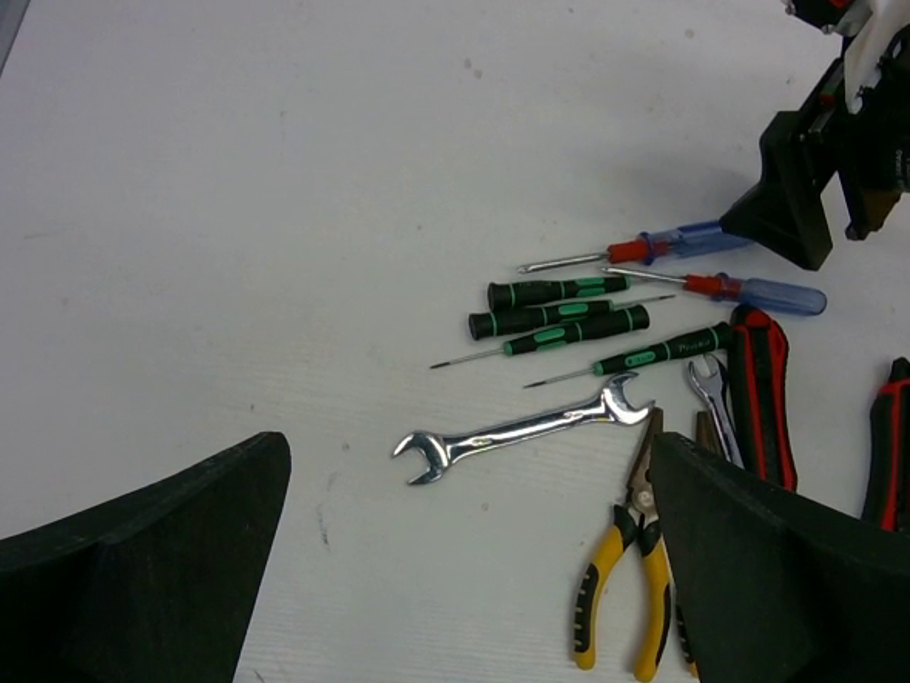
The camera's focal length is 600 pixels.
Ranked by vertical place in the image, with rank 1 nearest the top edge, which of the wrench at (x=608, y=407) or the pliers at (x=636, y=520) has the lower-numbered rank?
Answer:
the wrench
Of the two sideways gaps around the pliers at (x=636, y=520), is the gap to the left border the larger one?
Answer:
yes
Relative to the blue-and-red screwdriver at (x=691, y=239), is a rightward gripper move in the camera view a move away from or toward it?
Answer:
toward
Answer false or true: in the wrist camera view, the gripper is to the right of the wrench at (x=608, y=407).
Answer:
false
